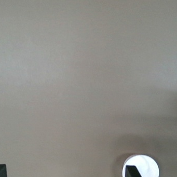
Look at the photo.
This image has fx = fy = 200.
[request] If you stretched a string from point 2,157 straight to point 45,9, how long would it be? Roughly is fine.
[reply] 52 centimetres
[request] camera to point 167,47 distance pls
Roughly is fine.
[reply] 68 centimetres
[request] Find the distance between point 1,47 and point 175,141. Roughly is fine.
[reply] 67 centimetres
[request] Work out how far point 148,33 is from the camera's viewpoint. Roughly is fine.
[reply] 68 centimetres
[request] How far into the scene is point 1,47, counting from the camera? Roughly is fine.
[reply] 67 centimetres
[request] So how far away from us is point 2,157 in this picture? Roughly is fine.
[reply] 67 centimetres
